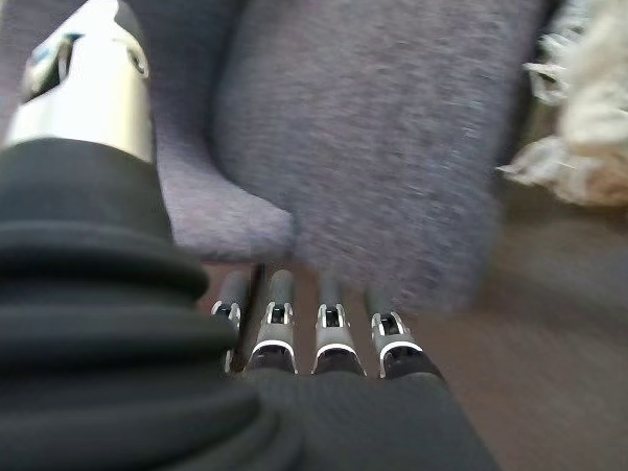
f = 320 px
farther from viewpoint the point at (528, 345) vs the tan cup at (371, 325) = Can't see any tan cup.
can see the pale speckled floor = No.
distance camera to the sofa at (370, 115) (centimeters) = 38.8
